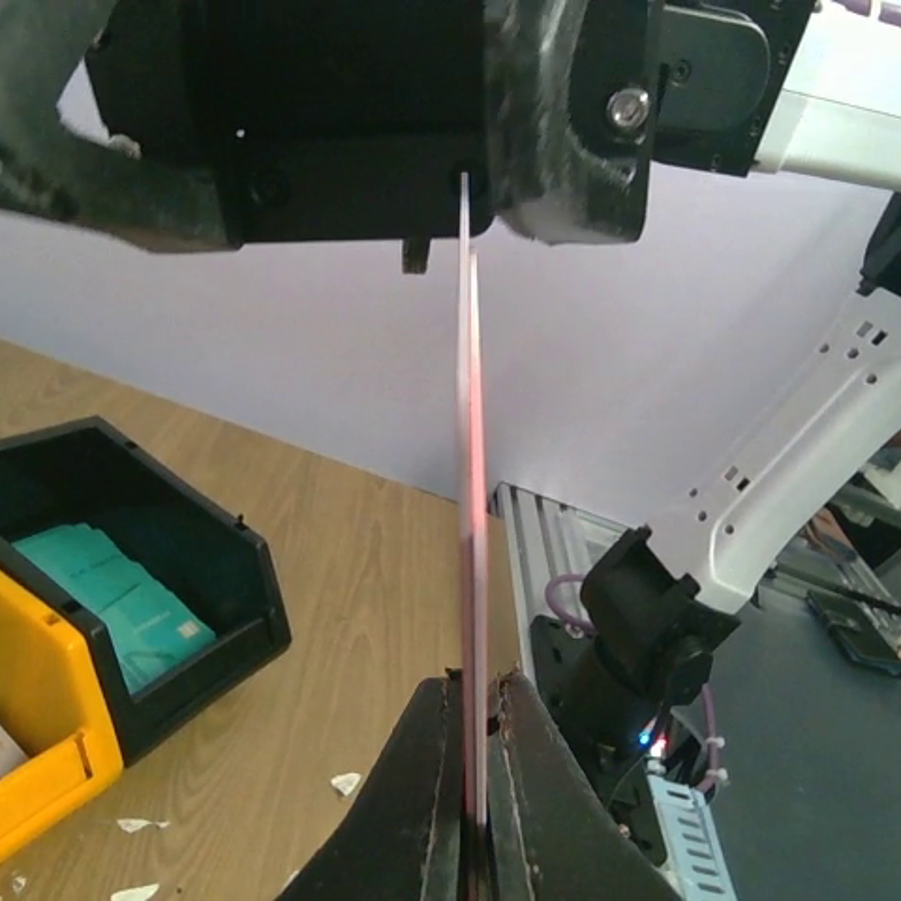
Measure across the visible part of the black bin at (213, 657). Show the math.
Real span ≈ 18.5 cm
Opposite edges: (19, 436), (227, 690)
Span in the image = √((227 - 19)² + (690 - 436)²) = 328 px
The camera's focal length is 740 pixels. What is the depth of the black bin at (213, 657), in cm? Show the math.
Distance from the camera = focal length · real span / span in the image = 740 · 18.5 / 328 = 41.7 cm
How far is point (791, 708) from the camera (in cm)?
66.0
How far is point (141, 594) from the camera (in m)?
0.433
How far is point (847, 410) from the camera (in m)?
0.386
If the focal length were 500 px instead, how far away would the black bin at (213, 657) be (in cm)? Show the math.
Distance from the camera = focal length · real span / span in the image = 500 · 18.5 / 328 = 28.2 cm
